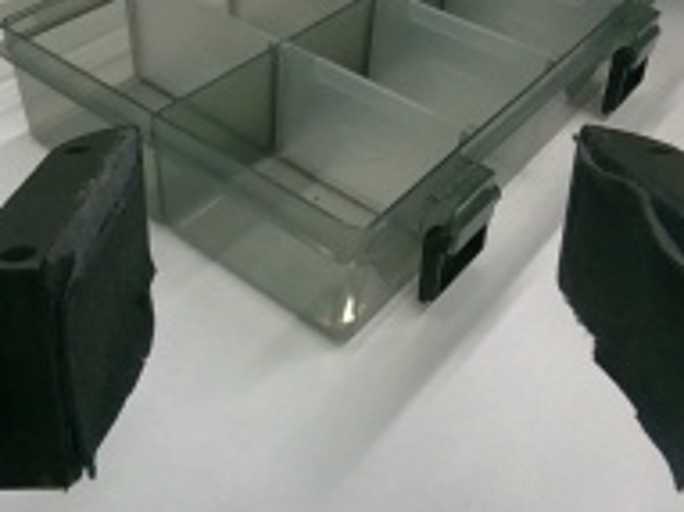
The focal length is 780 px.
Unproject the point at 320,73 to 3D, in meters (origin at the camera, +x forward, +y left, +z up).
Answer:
(0.211, 0.006, 0.050)

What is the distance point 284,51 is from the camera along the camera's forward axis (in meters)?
0.214

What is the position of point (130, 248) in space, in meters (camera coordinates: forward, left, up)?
(0.098, 0.027, 0.001)

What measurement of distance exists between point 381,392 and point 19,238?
4.78 inches

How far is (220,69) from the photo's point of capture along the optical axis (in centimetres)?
23.6

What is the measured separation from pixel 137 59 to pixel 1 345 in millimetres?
203

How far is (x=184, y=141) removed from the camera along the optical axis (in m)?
0.182

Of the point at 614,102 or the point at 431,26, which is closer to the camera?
the point at 431,26

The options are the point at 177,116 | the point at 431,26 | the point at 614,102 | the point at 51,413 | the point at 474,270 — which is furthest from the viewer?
the point at 614,102

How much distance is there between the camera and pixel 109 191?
9.2 cm

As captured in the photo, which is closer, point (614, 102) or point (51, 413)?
point (51, 413)

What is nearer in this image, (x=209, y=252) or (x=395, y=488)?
(x=395, y=488)

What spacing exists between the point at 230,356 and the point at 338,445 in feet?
0.114

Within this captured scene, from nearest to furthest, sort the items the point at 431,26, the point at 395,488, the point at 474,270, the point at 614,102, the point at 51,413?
1. the point at 51,413
2. the point at 395,488
3. the point at 474,270
4. the point at 431,26
5. the point at 614,102

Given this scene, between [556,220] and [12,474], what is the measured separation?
0.188 metres

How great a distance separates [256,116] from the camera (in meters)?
0.223

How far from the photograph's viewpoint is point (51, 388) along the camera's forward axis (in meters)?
0.076

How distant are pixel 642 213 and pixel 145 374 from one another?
0.417 ft

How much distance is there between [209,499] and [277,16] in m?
0.177

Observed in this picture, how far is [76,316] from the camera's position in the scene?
79 millimetres

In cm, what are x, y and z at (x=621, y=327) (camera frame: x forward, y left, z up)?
(9.7, -3.4, -0.9)

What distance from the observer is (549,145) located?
0.262 metres

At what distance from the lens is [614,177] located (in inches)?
3.82
